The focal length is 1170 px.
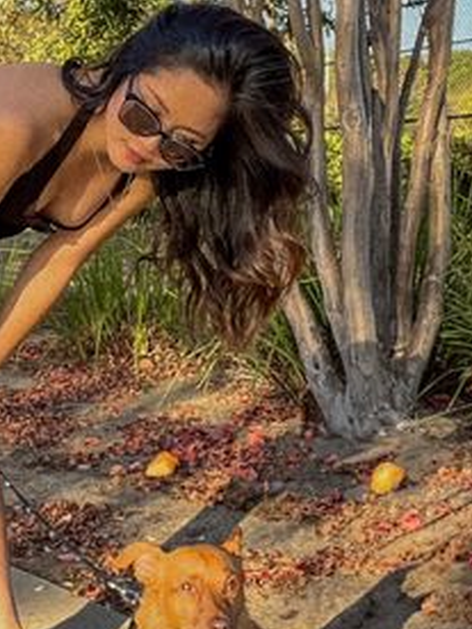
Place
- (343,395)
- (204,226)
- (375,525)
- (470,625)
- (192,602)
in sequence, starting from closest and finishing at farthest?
1. (192,602)
2. (204,226)
3. (470,625)
4. (375,525)
5. (343,395)

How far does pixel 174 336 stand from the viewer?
19.7 feet

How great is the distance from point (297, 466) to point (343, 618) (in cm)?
110

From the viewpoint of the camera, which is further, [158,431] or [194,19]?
[158,431]

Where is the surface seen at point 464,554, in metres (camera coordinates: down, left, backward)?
(0.68, -0.64, -3.47)

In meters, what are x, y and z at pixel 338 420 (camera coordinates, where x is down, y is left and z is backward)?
(0.39, -0.38, -4.46)

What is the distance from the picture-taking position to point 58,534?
3.86 meters

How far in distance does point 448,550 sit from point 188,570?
157 cm

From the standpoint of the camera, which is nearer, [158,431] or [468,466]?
[468,466]

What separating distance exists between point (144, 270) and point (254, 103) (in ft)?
13.3

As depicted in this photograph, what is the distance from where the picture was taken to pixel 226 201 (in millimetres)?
2460

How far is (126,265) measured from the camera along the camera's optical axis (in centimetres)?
654

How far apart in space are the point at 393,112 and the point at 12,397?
2.32 m

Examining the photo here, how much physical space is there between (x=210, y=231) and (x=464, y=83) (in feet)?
26.0

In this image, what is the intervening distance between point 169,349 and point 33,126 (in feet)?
13.0

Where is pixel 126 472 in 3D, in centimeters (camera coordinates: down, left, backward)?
(60, 42, -448)

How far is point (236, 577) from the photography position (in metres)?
2.18

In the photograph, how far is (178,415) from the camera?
16.7 ft

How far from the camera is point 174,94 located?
2.12m

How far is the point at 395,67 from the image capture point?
4527 millimetres

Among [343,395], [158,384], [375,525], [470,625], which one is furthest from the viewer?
[158,384]

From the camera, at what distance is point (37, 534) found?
390 centimetres

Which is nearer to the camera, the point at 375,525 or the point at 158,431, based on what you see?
the point at 375,525
